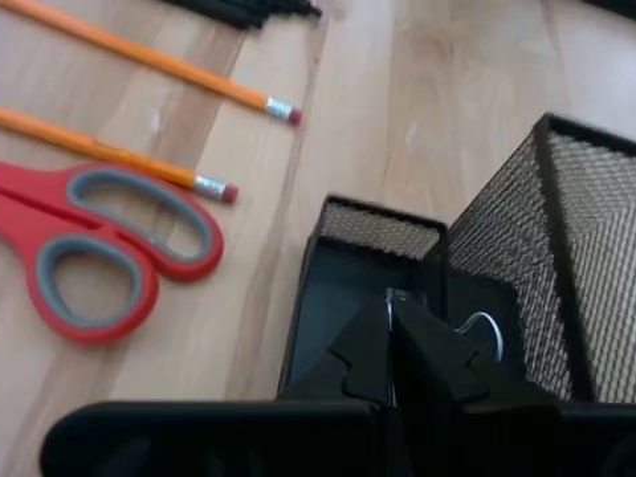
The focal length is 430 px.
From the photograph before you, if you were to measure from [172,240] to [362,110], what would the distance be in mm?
138

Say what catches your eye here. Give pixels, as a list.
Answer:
- binder clip (481, 335)

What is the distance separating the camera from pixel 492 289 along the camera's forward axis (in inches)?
7.83

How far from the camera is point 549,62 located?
0.34 meters

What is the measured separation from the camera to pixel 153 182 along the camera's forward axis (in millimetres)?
189

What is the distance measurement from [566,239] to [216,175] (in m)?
0.16

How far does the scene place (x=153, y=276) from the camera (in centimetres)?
16.4

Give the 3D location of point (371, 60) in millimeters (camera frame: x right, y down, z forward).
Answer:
(36, -119, 284)

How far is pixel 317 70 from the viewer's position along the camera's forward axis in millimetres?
266

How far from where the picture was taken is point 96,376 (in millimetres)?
155

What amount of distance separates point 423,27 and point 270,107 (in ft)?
0.53

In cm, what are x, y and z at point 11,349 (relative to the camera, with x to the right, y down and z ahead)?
(-10.6, 3.9, 15.4)

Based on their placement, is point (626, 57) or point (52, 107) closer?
point (52, 107)

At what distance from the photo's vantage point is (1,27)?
229mm

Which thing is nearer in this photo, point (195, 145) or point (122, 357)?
point (122, 357)

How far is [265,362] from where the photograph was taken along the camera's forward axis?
0.17 metres

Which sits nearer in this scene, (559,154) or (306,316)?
(559,154)

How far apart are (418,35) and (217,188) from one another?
0.685ft
